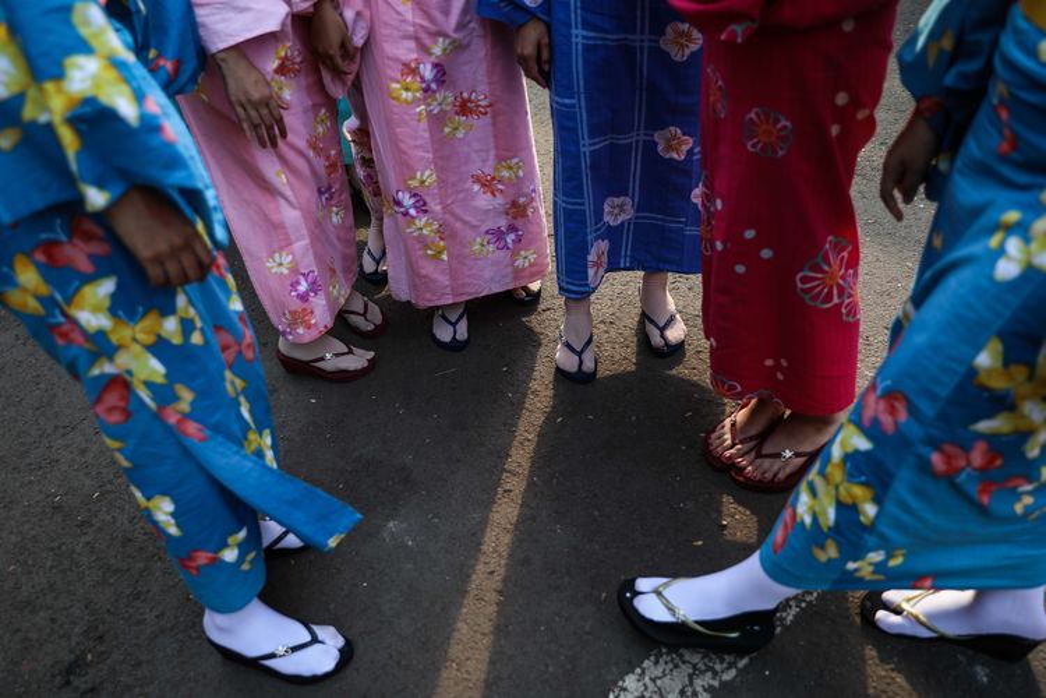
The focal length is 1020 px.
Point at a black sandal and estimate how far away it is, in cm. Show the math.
Pixel: (702, 631)
Opposite edges: (618, 605), (773, 638)
Apparent size = sqrt((773 - 618)**2 + (638 - 605)**2) = 158 px
Real size ~ 23.2 cm
Distance = focal length * real size / apparent size = 1020 * 23.2 / 158 = 149.8 cm
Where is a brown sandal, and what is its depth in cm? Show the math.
Pixel: (320, 372)
Opposite edges: (276, 358), (371, 370)
Apparent size = sqrt((371 - 276)**2 + (370 - 358)**2) = 96 px
Real size ~ 19.2 cm
Distance = focal length * real size / apparent size = 1020 * 19.2 / 96 = 204.0 cm
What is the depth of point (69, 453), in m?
1.966
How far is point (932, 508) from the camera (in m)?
1.231
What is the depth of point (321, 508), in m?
1.445
